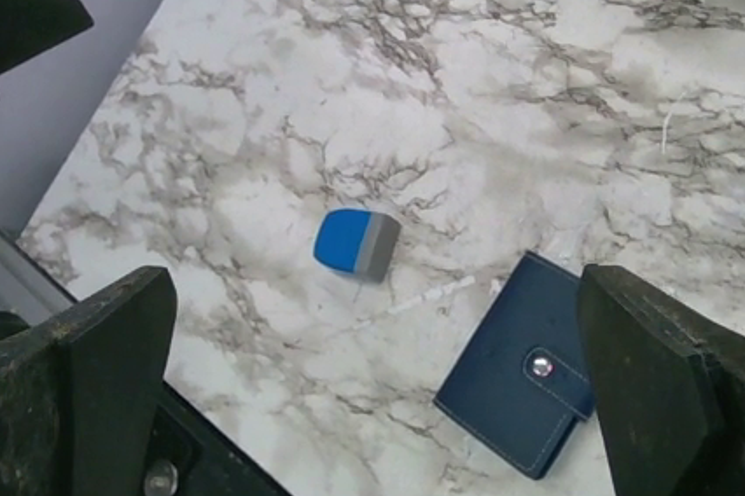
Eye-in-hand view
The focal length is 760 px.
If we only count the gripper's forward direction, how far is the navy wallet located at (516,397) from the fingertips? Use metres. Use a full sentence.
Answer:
Projected onto the approach axis, the distance from the fingertips to the navy wallet located at (516,397) comes to 0.091 m.
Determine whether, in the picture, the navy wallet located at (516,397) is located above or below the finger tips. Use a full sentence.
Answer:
The navy wallet located at (516,397) appears below the finger tips in the picture.
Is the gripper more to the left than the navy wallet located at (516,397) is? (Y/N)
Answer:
Y
